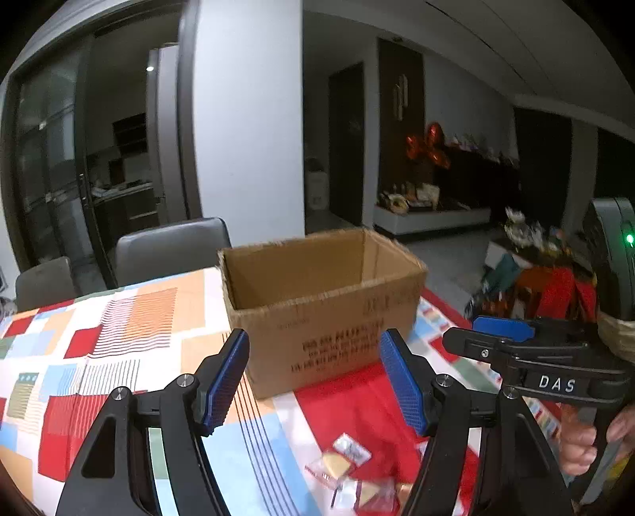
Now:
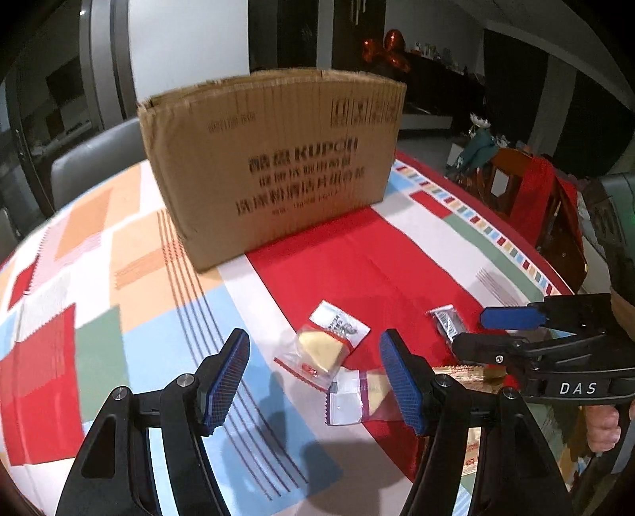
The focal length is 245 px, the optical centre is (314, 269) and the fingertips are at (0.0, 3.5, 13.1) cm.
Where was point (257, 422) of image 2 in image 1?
[287, 502]
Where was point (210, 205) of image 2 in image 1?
[273, 366]
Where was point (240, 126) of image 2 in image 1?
[298, 325]
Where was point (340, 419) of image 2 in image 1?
[340, 507]
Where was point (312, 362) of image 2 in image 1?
[328, 472]
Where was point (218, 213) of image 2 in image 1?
[278, 368]
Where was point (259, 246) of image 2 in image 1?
[304, 387]
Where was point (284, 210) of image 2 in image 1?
[324, 368]
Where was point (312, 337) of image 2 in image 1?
[331, 457]
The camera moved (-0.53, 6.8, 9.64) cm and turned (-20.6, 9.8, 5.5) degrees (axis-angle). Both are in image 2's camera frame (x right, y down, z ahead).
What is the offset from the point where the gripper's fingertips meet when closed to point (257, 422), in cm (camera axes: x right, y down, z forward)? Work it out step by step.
In image 1: (287, 502)
Lens distortion: too large to triangulate
Depth: about 13.4 cm
Right of the camera: about -3.7 cm
Down from the camera: about 10.0 cm
Offset = (right, down, depth) - fingertips = (-3.7, 10.0, 13.4) - (0.0, 3.5, 13.1) = (-3.7, 6.5, 0.3) cm
Would the fingertips close on that exact spot? no
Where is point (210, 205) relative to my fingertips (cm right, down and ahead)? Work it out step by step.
In image 1: (273, 366)
Lens distortion: too large to triangulate
Depth: about 16.9 cm
Right of the camera: about -7.9 cm
Down from the camera: about -4.9 cm
Offset = (right, down, depth) - fingertips = (-7.9, -4.9, 16.9) - (0.0, 3.5, 13.1) = (-7.9, -8.4, 3.8) cm
Would the fingertips close on that exact spot? no
